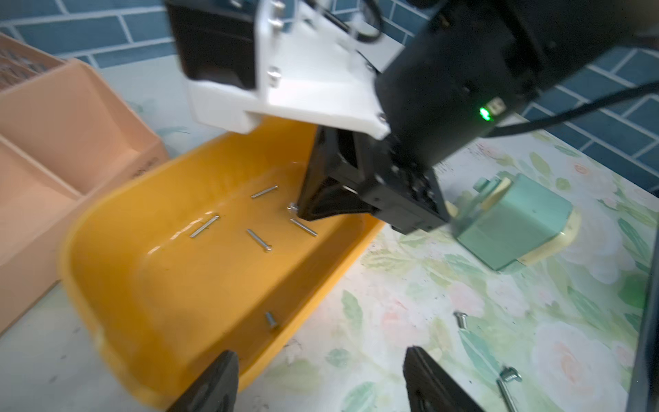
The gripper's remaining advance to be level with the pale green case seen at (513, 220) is 13.2 cm.
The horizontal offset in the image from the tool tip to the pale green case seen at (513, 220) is 18.1 cm to the right.
